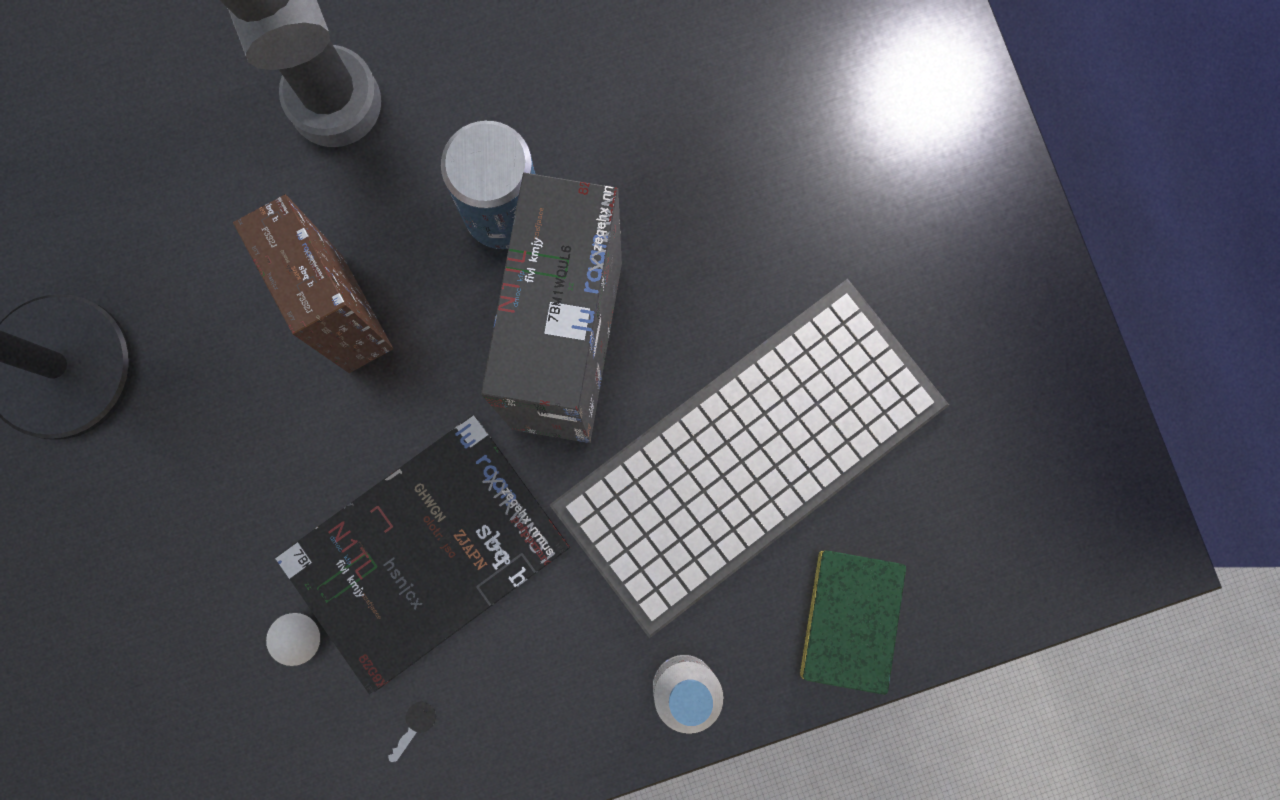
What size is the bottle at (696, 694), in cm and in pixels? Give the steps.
Real size ≈ 4.9 cm
Opposite edges: (653, 694), (722, 694)
Size in the image = 722 - 653 = 69 px
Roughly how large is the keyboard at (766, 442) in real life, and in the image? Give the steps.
Real size ≈ 29.9 cm
Opposite edges: (599, 571), (897, 342)
Size in the image = √((897 - 599)² + (571 - 342)²) = 376 px
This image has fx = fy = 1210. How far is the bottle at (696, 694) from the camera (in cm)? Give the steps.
Depth = focal length · real size / size in the image = 1210 · 4.9 / 69 = 85.9 cm
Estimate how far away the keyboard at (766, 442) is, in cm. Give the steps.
Depth = focal length · real size / size in the image = 1210 · 29.9 / 376 = 96.2 cm
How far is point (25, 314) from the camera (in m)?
0.973
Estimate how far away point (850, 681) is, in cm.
92.4
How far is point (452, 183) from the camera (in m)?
0.877
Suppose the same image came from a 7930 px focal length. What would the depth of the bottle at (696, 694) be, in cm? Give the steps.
Depth = focal length · real size / size in the image = 7930 · 4.9 / 69 = 563.1 cm
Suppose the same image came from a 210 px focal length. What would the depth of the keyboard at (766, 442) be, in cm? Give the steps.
Depth = focal length · real size / size in the image = 210 · 29.9 / 376 = 16.7 cm
